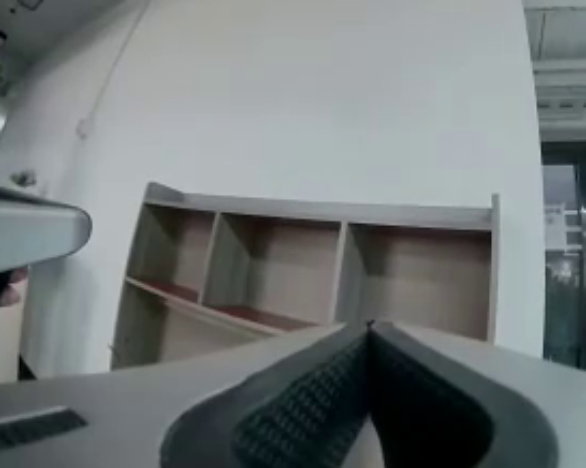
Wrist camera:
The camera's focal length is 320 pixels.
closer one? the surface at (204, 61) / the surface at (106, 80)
the surface at (204, 61)
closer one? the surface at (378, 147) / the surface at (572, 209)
the surface at (378, 147)
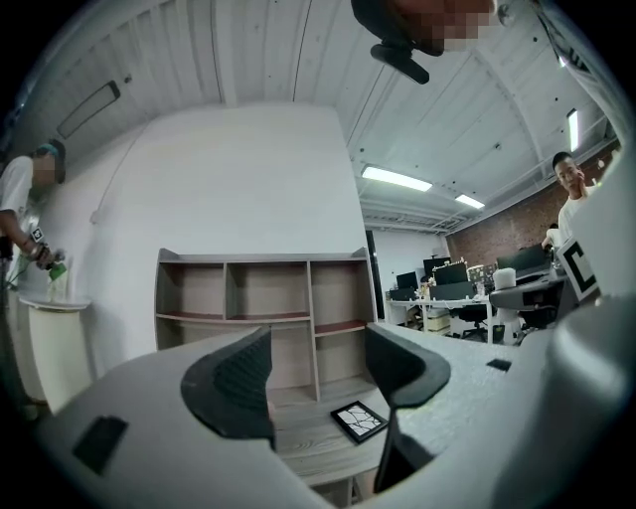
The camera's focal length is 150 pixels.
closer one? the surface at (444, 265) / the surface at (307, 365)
the surface at (307, 365)
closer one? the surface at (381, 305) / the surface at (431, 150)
the surface at (431, 150)
